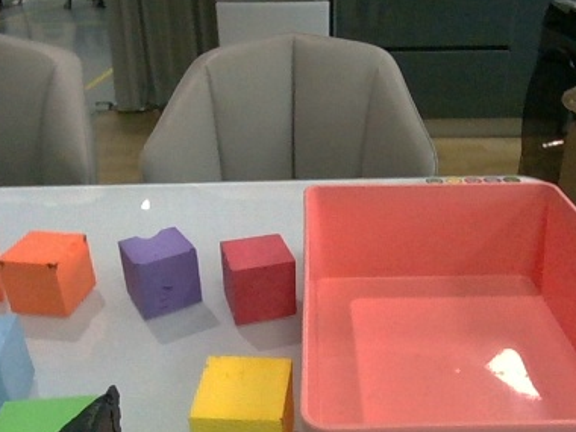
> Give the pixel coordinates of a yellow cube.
(x=244, y=422)
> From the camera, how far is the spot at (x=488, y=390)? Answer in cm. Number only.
47
